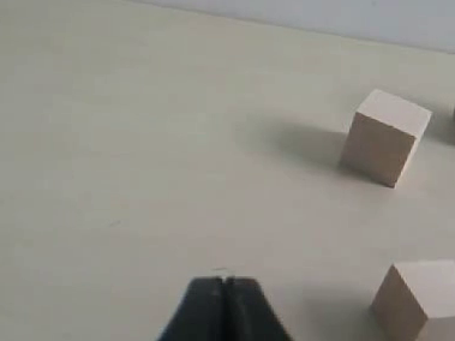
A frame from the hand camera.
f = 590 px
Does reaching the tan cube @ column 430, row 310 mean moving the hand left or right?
right

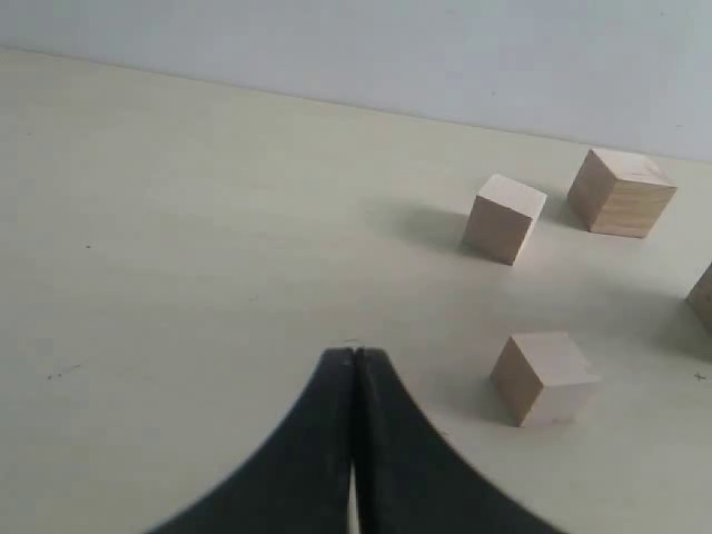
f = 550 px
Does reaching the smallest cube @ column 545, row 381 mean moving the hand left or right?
right

